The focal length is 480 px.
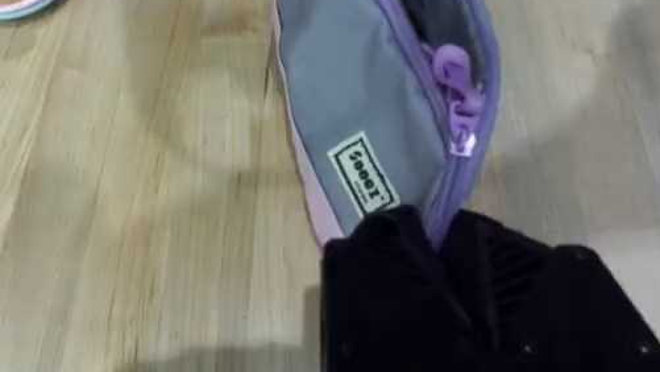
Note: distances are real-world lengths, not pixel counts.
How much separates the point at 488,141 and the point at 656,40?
0.212 meters

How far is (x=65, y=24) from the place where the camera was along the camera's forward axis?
314 millimetres

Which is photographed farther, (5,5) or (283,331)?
(5,5)

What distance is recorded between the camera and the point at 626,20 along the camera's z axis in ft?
1.077

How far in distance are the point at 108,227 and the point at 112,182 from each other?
27 millimetres

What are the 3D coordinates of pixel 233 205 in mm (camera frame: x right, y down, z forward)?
(-54, 11, 268)

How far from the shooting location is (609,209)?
27.4cm

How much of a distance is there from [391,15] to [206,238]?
0.487 ft

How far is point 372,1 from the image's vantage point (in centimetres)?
21.1

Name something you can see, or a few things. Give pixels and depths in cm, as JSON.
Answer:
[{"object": "small white label", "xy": [366, 172], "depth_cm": 21.7}, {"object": "bag", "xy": [356, 86], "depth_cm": 21.8}]

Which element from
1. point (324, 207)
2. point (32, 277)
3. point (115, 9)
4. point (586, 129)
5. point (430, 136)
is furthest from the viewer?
point (115, 9)

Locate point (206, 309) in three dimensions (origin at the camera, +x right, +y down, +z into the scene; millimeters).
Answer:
(-64, 63, 245)

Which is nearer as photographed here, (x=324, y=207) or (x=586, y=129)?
(x=324, y=207)

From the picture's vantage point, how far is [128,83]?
0.976 ft

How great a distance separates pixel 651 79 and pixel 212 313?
30.1 centimetres

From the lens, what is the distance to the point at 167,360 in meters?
0.235

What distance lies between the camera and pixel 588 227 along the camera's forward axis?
0.269 metres

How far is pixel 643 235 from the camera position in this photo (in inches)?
10.57
